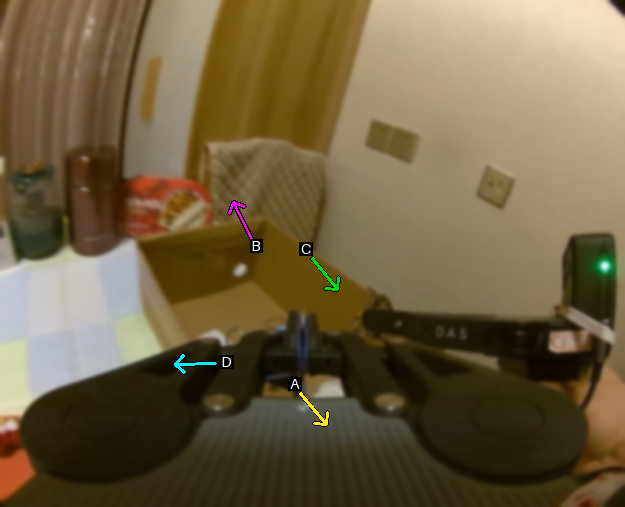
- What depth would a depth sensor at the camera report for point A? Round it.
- Point A has a depth from the camera of 5 centimetres.
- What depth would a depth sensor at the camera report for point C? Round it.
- Point C has a depth from the camera of 38 centimetres.
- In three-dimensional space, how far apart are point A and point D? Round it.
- Point D lies at a distance from point A of about 5 centimetres.
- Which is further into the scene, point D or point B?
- Measured from the camera, the farther of point D and point B is point B.
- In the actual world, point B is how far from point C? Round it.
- The segment joining point B and point C has a length of 44 centimetres.
